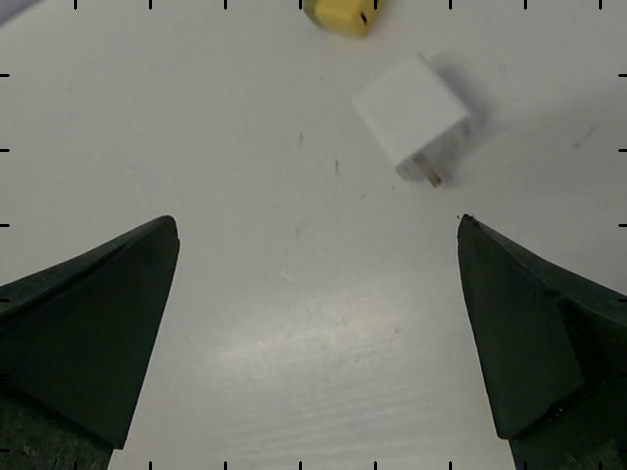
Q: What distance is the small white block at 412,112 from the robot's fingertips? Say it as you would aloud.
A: six inches
